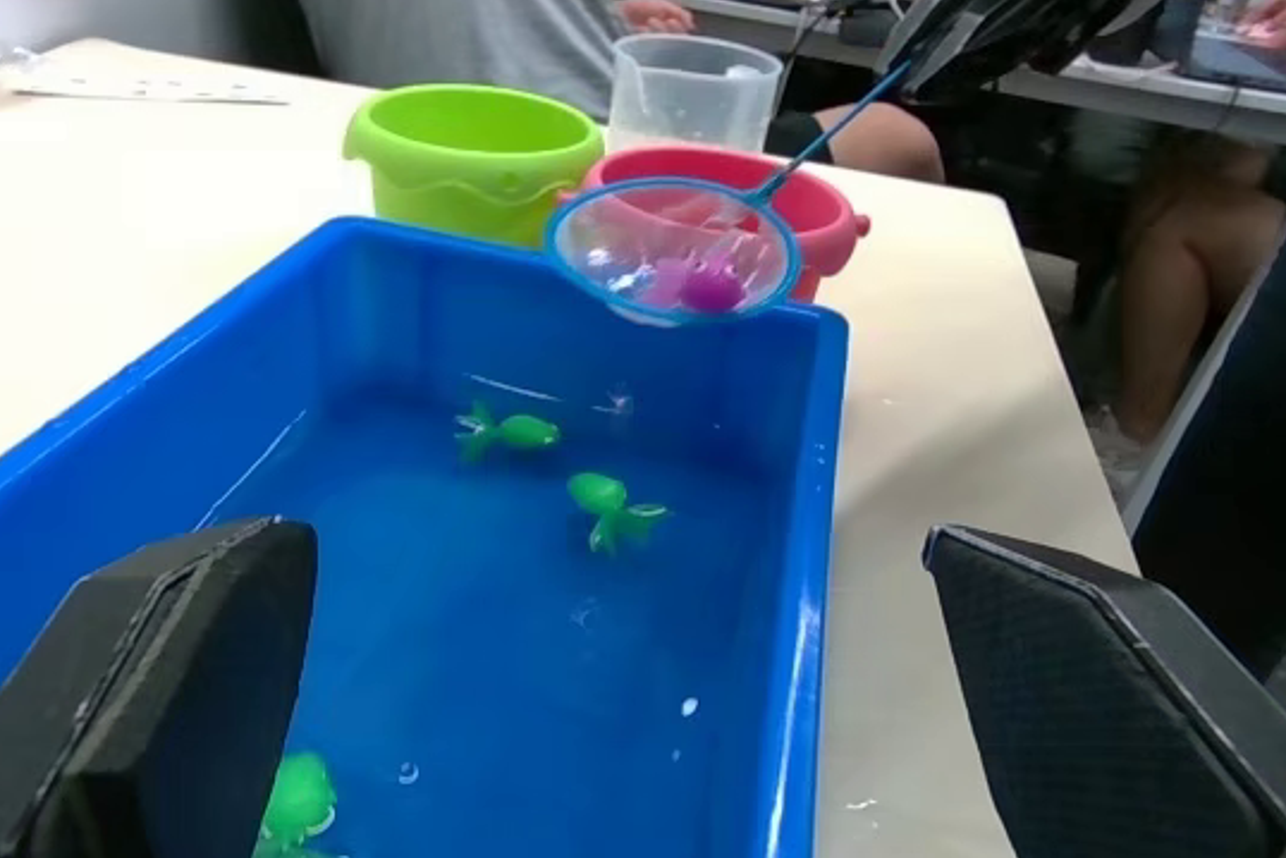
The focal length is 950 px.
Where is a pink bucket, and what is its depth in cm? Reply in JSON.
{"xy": [825, 225], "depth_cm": 34.0}
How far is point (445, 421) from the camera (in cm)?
37.3
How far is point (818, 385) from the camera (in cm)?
26.9
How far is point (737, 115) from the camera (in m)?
0.480
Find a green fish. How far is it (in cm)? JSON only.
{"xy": [522, 433], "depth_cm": 36.0}
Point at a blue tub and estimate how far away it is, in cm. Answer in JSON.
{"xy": [534, 703], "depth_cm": 26.6}
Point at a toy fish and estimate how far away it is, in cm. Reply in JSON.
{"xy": [299, 811], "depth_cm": 22.0}
